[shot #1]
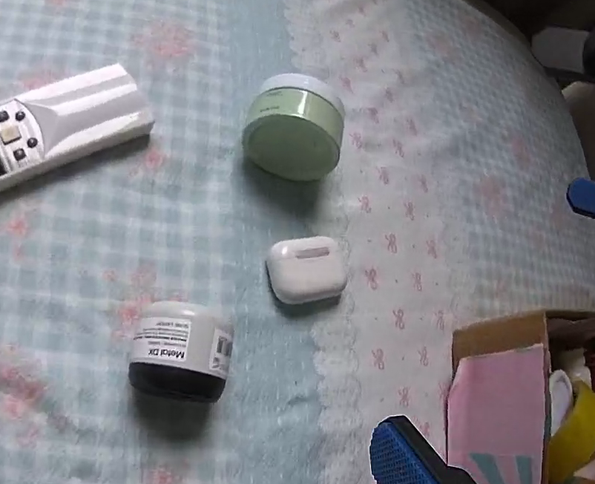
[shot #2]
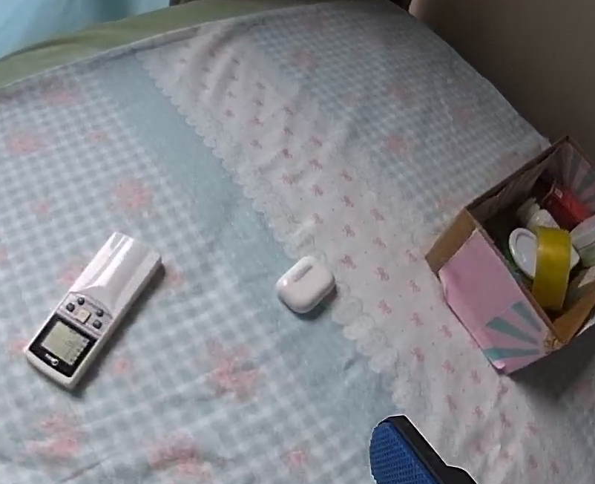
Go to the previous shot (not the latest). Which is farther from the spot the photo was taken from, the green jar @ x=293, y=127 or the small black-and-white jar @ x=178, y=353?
the green jar
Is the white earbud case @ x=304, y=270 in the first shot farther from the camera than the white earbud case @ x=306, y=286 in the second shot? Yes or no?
no
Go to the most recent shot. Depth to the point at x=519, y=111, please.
94.2 cm
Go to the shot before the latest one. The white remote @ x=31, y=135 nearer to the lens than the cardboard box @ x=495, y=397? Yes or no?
yes
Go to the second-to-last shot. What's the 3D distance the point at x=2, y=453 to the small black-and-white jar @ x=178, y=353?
11.9 cm
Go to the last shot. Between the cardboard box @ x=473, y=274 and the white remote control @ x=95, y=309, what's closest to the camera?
the white remote control
